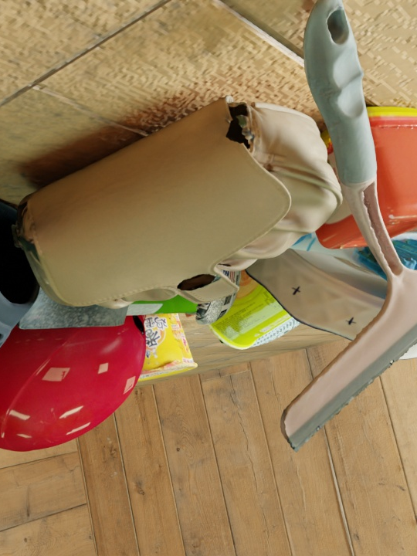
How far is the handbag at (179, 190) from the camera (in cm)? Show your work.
Edge pixels: (41, 287), (322, 144)
True span ≈ 20.9 cm
Span in the image = √((322 − 41)² + (287 − 144)²) = 315 px
Focal length ≈ 710 px
Distance from the camera = focal length × true span / span in the image = 710 × 20.9 / 315 = 47.1 cm
